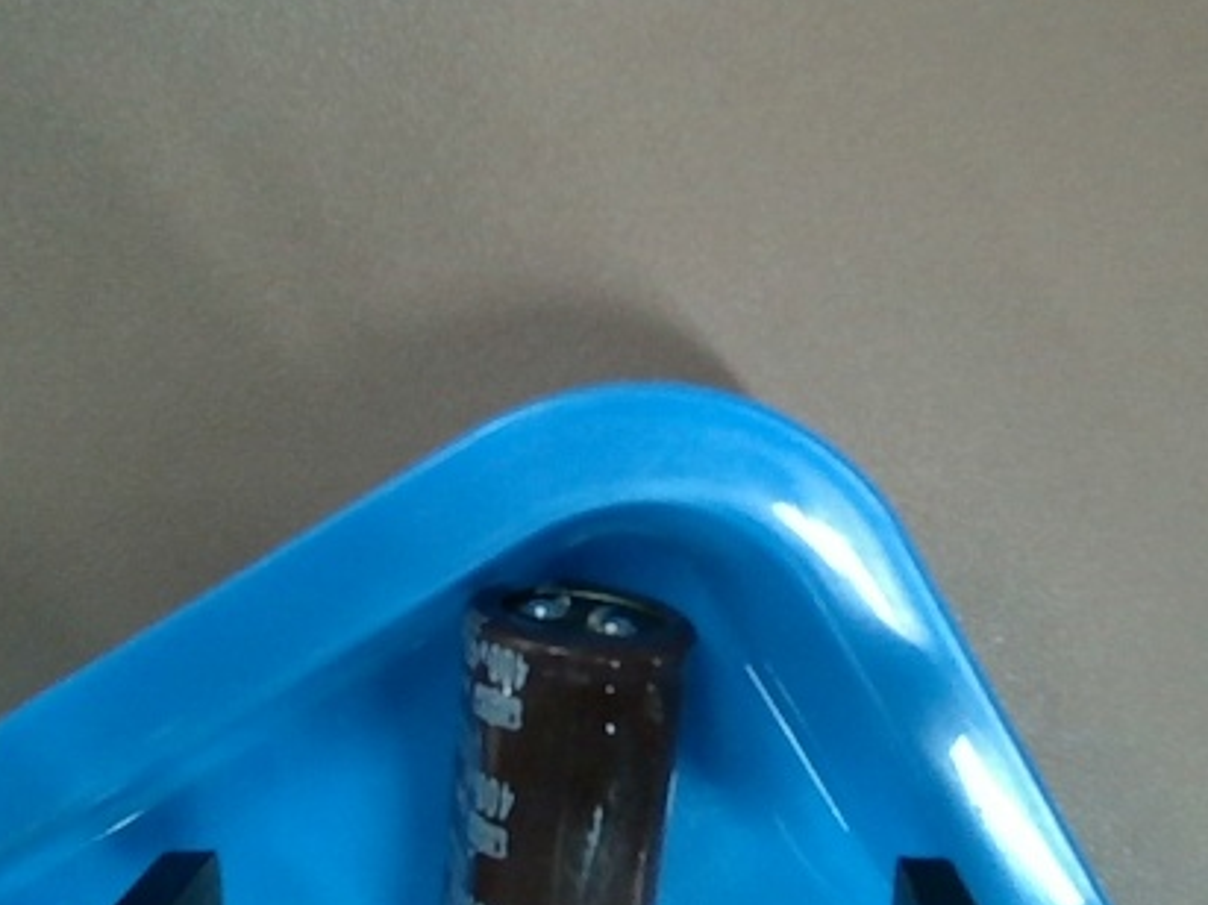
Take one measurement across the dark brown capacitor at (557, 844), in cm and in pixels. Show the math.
Physical span ≈ 2.5 cm
Edge pixels: (458, 831), (659, 859)
Apparent span = √((659 - 458)² + (859 - 831)²) = 203 px
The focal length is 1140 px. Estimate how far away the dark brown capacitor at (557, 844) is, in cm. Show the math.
Distance from the camera = focal length × physical span / apparent span = 1140 × 2.5 / 203 = 14.0 cm
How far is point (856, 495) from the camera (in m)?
0.126
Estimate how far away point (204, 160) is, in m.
0.145
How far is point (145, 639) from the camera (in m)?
0.124
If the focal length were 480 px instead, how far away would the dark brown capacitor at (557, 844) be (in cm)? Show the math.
Distance from the camera = focal length × physical span / apparent span = 480 × 2.5 / 203 = 5.9 cm
